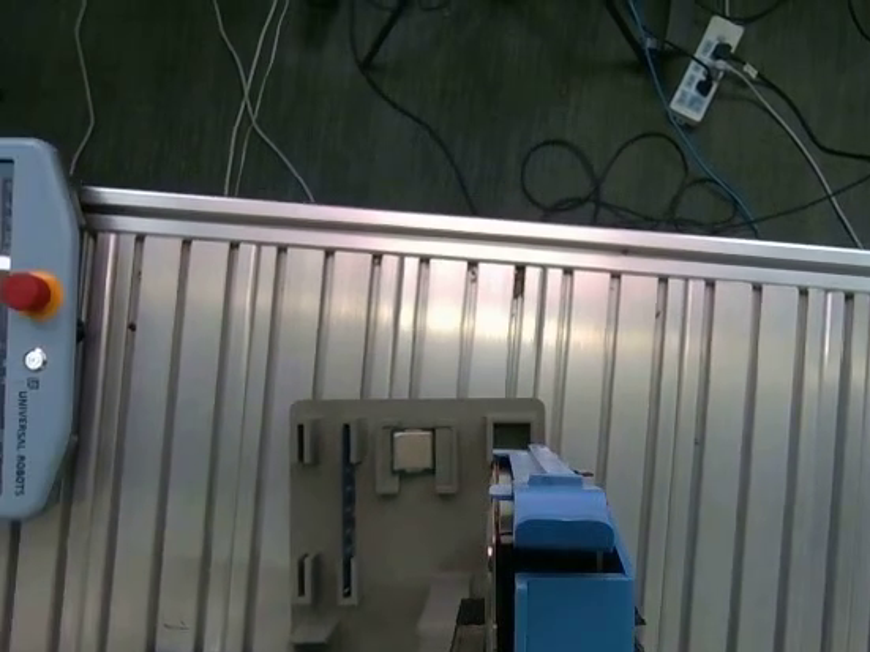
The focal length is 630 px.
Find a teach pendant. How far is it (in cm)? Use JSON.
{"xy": [24, 318], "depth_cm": 47.9}
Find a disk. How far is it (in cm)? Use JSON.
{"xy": [561, 551], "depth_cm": 11.4}
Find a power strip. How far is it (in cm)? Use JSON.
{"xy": [703, 70], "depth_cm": 136.1}
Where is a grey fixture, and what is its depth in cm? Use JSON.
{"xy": [419, 521], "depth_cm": 50.8}
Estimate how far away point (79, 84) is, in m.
1.39
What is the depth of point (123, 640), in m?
0.51
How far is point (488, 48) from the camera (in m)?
1.38
